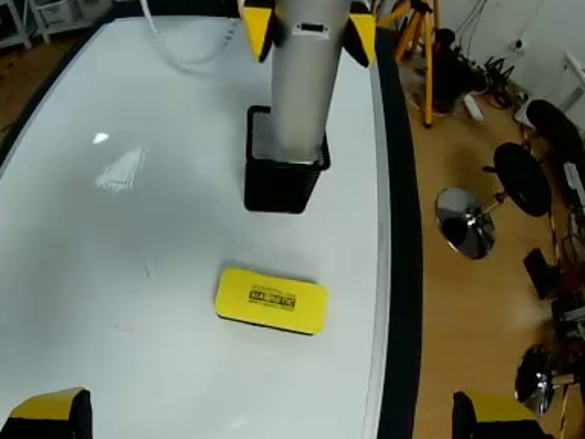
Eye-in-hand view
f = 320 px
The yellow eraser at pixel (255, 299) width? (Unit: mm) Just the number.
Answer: 50
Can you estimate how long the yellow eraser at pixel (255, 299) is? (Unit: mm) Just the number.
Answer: 109
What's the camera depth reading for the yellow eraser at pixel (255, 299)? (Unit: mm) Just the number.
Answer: 314
